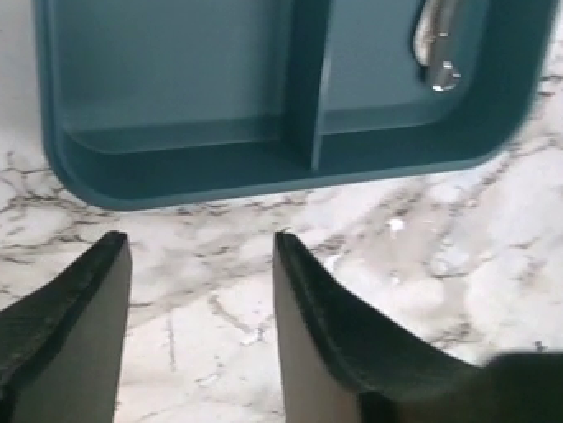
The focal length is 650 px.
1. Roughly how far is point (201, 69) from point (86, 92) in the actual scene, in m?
About 0.035 meters
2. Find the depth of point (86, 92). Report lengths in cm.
About 18.1 centimeters
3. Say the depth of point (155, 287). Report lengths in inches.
About 8.9 inches
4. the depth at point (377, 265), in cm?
About 26.6 centimeters
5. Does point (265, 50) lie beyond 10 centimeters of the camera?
Yes
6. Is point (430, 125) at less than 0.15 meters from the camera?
No
